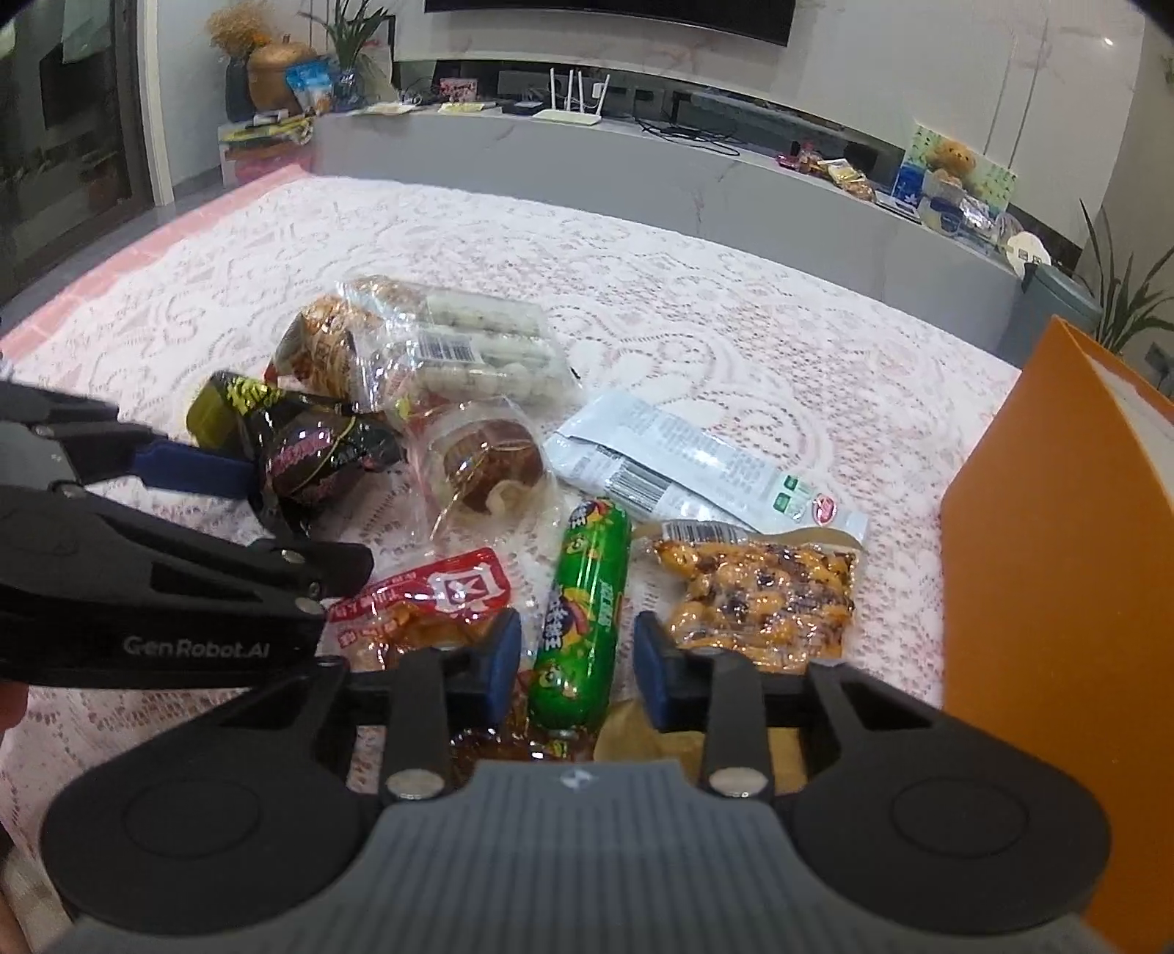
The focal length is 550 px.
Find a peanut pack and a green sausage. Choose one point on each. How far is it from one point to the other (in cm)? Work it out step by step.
Peanut pack: at (756, 594), depth ≈ 16.5 cm
Green sausage: at (583, 602), depth ≈ 15.9 cm
Offset across the image ≈ 5.4 cm
Depth offset = 16.5 - 15.9 = 0.6 cm
Straight-line distance = √(offset across the image² + depth offset²) = √(5.4² + 0.6²) = 5.4 cm
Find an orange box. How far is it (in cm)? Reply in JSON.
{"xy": [1049, 514], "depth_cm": 13.6}
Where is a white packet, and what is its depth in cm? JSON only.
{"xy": [697, 470], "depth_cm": 21.8}
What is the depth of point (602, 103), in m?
1.430
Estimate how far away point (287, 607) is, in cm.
10.6
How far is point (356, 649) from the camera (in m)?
0.157
